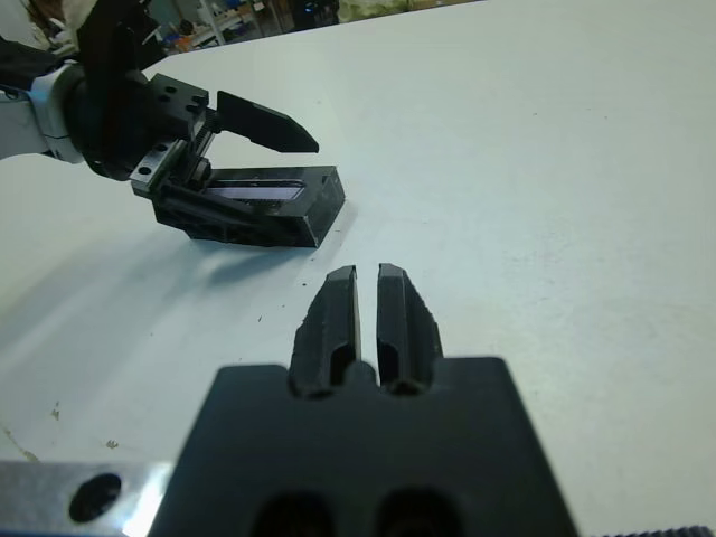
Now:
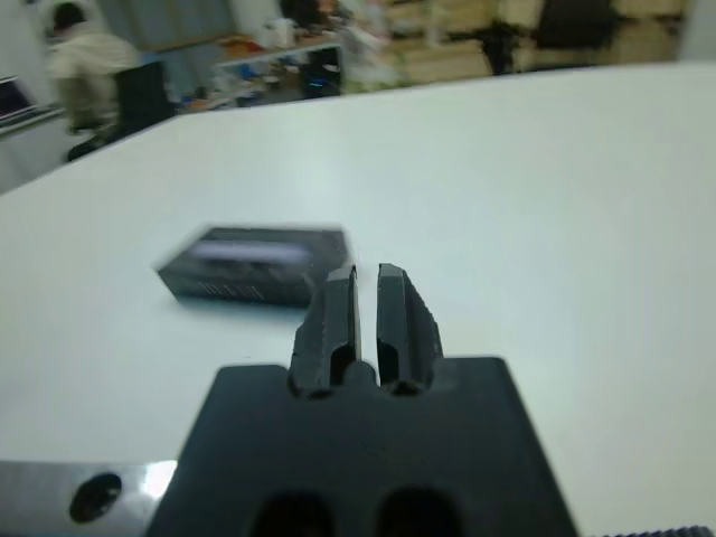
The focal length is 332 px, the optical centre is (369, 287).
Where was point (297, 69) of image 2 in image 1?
out of view
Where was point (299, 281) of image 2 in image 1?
[295, 223]
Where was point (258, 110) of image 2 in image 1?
[248, 45]
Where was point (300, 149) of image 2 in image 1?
[293, 87]
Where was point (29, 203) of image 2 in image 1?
[31, 160]
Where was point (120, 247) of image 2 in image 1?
[125, 200]
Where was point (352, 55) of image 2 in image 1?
out of view
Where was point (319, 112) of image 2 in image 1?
[311, 44]
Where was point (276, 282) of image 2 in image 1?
[275, 225]
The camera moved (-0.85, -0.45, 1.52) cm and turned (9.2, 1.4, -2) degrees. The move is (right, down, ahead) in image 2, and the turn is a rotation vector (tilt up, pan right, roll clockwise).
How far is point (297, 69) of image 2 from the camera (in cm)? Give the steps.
In image 1: out of view, so can't triangulate
Estimated depth ≈ 363.3 cm
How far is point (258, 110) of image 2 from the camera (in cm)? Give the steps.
In image 1: (248, 45)
Lens distortion: small
Corrected for the turn = (248, 45) rotated by (-9.2, -1.4, 2) degrees = (258, 113)
Shift in y = 113 − 110 = 3 px, too small to triangulate
Estimated depth ≈ 72.4 cm
